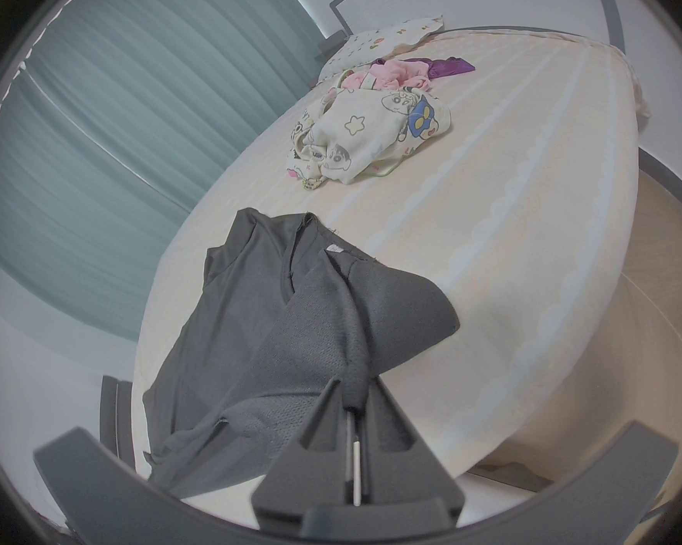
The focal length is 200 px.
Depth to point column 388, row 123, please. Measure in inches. 7.2
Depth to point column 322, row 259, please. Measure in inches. 7.2
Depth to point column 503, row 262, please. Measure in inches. 4.6
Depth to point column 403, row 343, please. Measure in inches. 4.5
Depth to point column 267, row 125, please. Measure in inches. 48.7
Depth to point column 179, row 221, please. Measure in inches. 51.3
